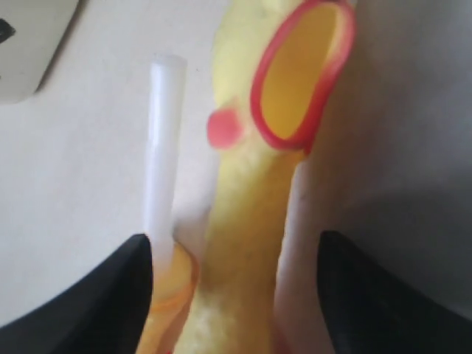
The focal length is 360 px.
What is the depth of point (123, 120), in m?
0.20
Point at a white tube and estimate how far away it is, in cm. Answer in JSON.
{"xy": [169, 68], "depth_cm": 16.9}
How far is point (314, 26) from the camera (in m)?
0.08
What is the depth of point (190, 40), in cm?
15.8
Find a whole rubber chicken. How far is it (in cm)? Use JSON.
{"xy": [282, 49], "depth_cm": 7.9}
